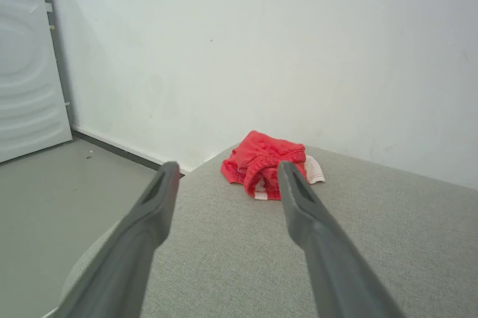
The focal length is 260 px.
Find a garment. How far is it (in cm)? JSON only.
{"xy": [249, 168], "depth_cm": 36.8}
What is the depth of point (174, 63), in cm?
91.3
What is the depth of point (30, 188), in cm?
104.8
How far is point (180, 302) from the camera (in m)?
0.253
